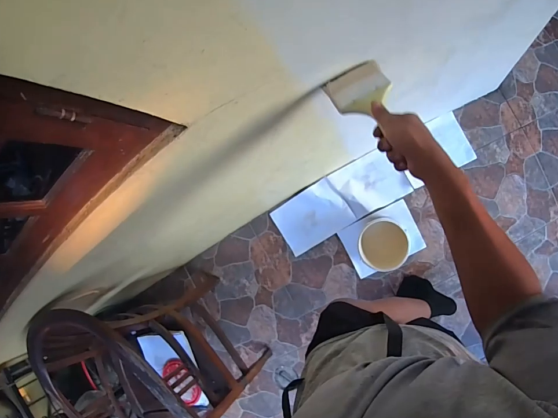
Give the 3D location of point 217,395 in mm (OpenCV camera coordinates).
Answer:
(-218, 618, 1064)

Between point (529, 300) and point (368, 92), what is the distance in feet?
1.244

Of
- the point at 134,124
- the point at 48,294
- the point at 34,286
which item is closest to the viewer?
the point at 134,124

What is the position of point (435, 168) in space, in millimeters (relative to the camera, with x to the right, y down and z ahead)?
(193, -56, 412)

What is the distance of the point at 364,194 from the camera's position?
1381 millimetres

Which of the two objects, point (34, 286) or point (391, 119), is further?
point (34, 286)

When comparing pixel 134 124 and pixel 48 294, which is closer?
pixel 134 124

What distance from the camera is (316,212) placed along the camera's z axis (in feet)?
4.651

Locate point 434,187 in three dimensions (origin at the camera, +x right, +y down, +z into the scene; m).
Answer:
(0.195, -0.032, 0.421)

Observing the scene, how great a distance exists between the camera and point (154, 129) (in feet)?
1.625

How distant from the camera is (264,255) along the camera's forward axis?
4.964 feet

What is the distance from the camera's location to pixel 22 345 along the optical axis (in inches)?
37.58

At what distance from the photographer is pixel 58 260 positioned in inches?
25.77

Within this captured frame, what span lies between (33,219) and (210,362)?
0.836 meters

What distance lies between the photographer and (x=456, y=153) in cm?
126.4

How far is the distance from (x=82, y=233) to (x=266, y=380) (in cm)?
124.7

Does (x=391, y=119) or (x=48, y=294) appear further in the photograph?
(x=48, y=294)

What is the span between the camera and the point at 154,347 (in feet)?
3.895

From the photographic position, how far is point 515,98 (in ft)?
3.894

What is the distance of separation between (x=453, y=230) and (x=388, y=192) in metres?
0.988

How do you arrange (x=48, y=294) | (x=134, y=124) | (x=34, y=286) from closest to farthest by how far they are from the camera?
(x=134, y=124) < (x=34, y=286) < (x=48, y=294)

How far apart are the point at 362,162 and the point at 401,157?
3.056 ft

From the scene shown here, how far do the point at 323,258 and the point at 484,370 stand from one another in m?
1.162
